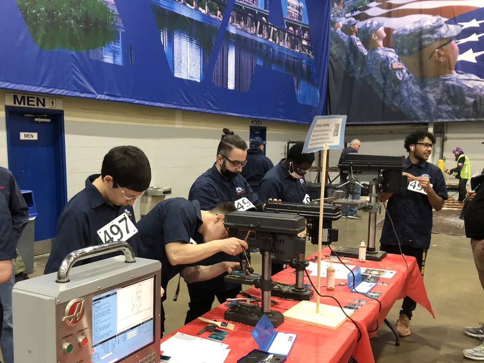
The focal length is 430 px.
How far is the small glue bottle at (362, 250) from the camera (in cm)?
269.9
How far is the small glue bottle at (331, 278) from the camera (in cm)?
212.7
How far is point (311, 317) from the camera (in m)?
1.753
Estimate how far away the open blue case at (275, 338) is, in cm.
149.7
